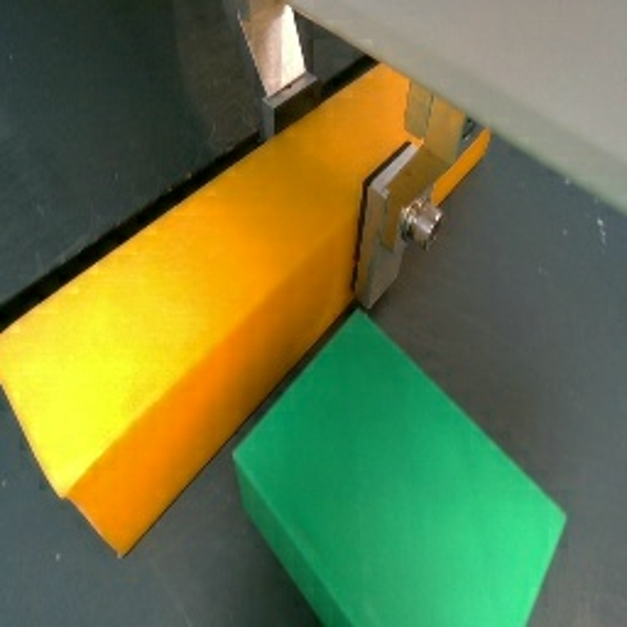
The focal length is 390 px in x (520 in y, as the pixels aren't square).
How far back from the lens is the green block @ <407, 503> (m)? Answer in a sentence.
The range from the camera to the green block @ <407, 503> is 0.082 m.
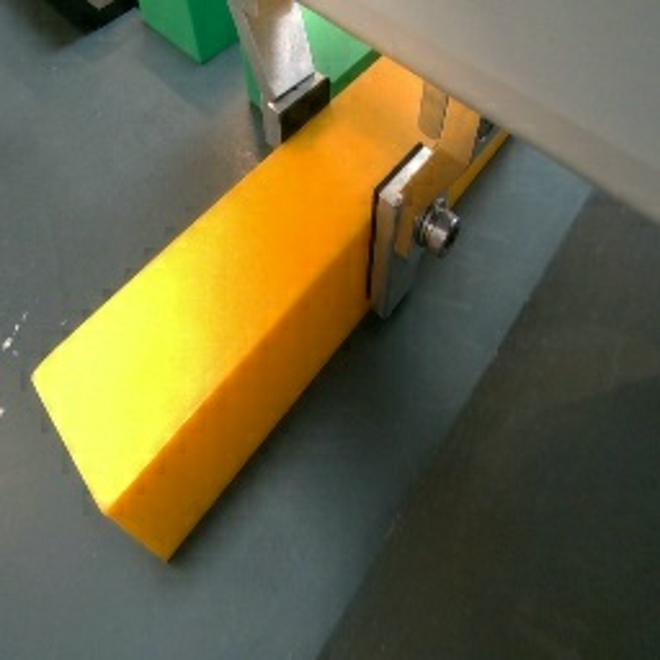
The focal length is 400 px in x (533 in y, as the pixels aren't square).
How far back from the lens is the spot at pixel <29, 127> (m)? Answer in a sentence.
The range from the camera to the spot at pixel <29, 127> is 0.207 m.
